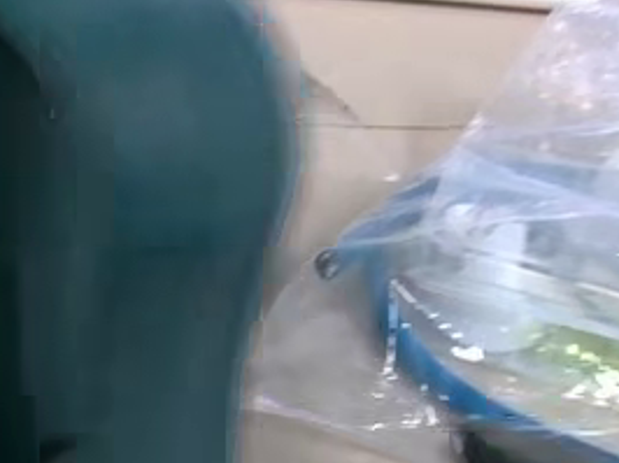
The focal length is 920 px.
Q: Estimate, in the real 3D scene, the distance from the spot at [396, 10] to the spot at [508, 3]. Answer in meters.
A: Looks like 0.052 m.
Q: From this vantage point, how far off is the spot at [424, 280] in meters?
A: That's 0.176 m.
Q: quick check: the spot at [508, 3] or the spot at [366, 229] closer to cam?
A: The spot at [366, 229] is nearer the lens.
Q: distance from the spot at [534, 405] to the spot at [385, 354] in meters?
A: Roughly 0.026 m in a straight line.
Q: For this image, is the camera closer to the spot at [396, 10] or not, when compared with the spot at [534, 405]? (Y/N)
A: N.
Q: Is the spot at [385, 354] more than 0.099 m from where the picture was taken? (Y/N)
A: Y.
